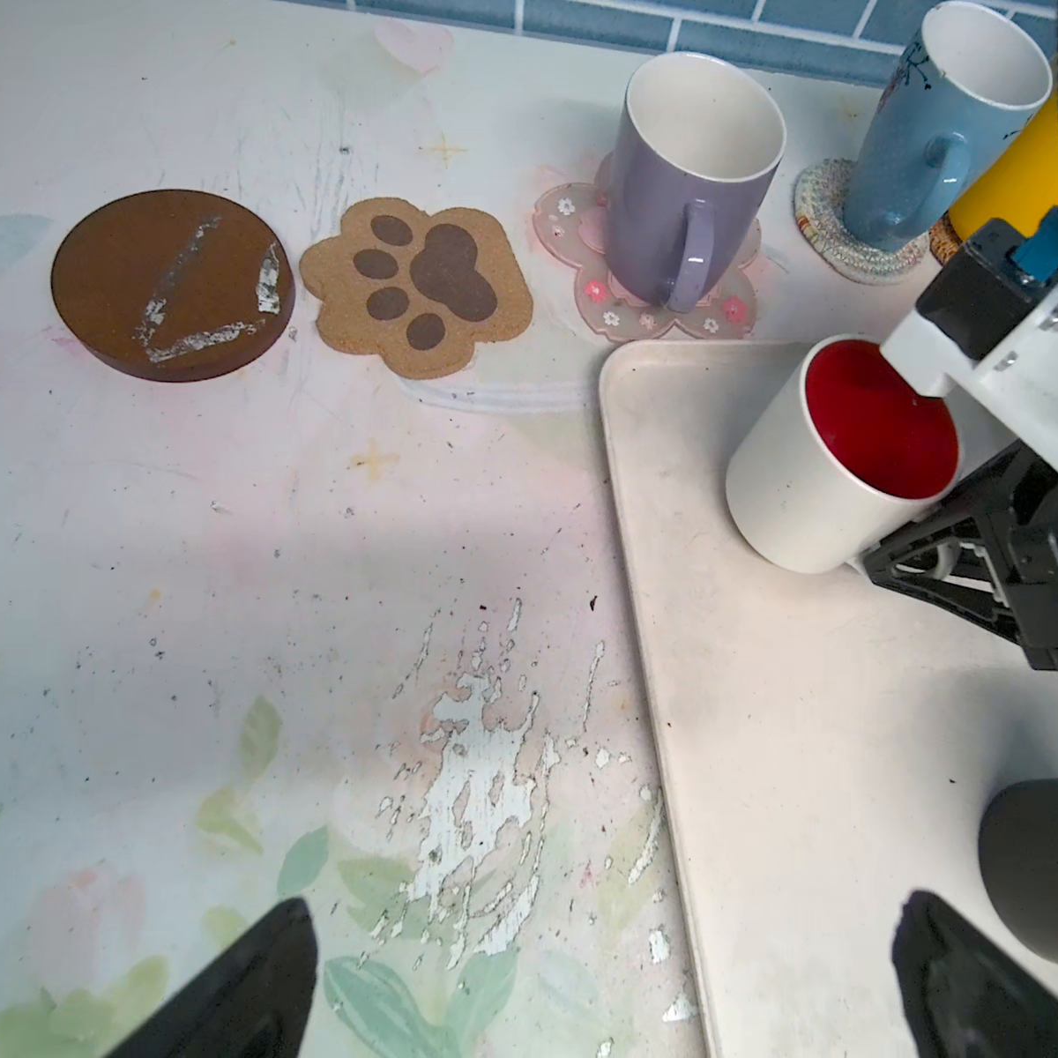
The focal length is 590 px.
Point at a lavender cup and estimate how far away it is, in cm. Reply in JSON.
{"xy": [698, 148], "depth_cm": 35.4}
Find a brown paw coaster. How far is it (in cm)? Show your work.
Position in the image: (416, 280)
Edges: (317, 323), (509, 245)
Size in the image = √((509 - 317)² + (323 - 245)²) = 207 px
Real size ≈ 12.0 cm
Distance from the camera = focal length × real size / size in the image = 590 × 12.0 / 207 = 34.2 cm
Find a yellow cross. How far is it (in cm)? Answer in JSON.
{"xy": [375, 460], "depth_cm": 30.4}
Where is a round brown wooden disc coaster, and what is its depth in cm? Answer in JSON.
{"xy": [169, 277], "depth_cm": 30.2}
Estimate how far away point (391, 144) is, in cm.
37.2
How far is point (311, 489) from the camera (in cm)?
29.3
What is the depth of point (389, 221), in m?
0.347
